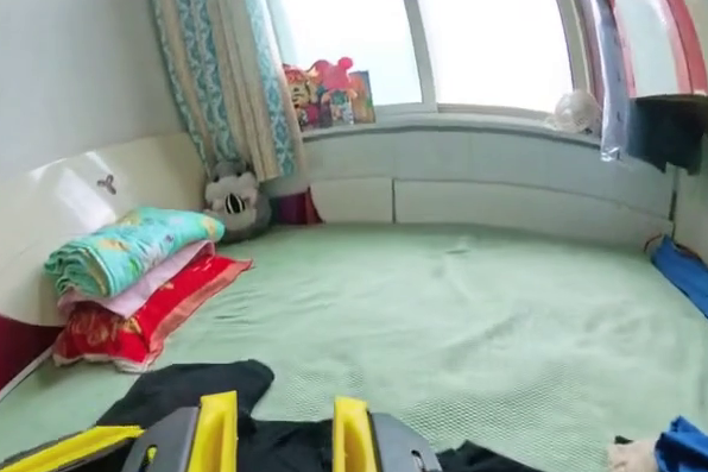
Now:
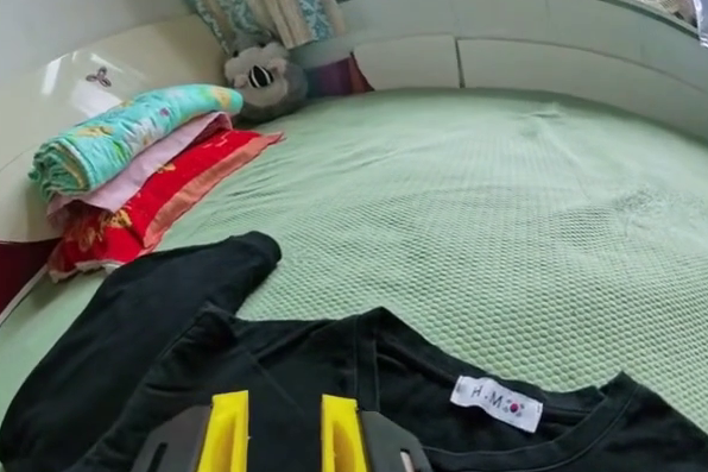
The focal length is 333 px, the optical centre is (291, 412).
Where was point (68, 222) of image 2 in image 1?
[73, 314]
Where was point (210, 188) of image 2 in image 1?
[198, 306]
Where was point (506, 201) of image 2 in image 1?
[412, 340]
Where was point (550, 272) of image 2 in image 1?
[432, 388]
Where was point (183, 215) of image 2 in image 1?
[179, 327]
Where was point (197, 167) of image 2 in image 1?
[189, 287]
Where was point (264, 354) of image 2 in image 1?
[272, 440]
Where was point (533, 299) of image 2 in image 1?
[421, 405]
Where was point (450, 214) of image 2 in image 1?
[376, 352]
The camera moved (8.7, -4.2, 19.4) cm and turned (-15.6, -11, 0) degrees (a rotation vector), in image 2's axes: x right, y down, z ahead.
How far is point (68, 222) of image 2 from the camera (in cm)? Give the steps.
Same point in image 1: (73, 314)
Lens distortion: too large to triangulate
Depth ~ 65.7 cm
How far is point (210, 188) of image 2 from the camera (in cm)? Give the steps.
Same point in image 1: (198, 306)
Lens distortion: too large to triangulate
Depth ~ 65.7 cm
